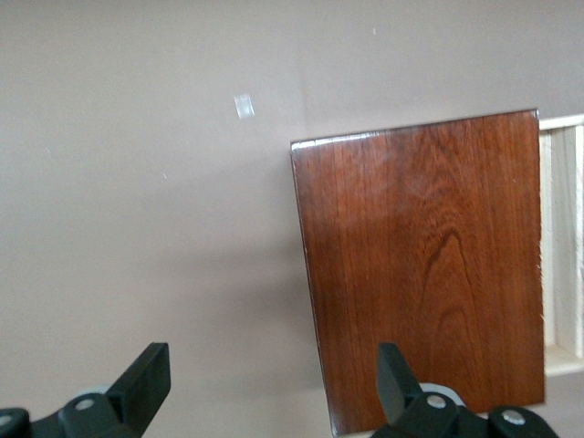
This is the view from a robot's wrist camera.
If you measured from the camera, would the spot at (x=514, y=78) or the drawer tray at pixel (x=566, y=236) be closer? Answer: the drawer tray at pixel (x=566, y=236)
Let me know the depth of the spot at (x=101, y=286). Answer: 58.8 cm
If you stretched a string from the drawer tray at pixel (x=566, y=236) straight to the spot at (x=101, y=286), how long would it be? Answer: 69.2 cm
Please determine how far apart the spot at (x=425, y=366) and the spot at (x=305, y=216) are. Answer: 22.2 cm
